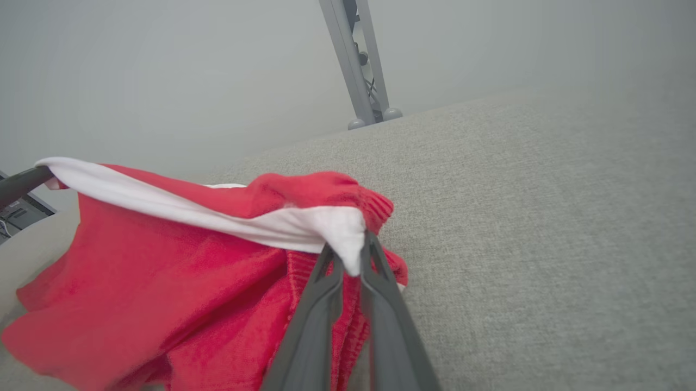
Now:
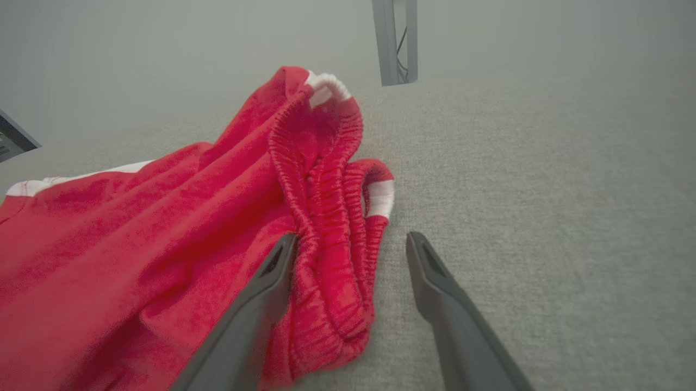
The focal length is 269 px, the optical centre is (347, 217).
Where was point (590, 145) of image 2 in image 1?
[505, 191]
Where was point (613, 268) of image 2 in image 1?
[504, 326]
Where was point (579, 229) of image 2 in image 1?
[480, 287]
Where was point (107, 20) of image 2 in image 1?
[96, 92]
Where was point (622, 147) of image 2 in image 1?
[534, 191]
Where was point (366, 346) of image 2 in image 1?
out of view
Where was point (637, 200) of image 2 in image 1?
[538, 250]
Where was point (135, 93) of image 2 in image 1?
[130, 152]
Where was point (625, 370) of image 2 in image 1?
out of view
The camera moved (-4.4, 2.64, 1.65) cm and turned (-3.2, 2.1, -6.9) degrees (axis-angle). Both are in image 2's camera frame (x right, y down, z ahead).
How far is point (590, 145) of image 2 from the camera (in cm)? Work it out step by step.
Same point in image 1: (505, 191)
Lens distortion: too large to triangulate
Depth: about 14.2 cm
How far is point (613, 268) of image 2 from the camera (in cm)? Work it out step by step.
Same point in image 1: (504, 326)
Lens distortion: too large to triangulate
Depth: about 9.5 cm
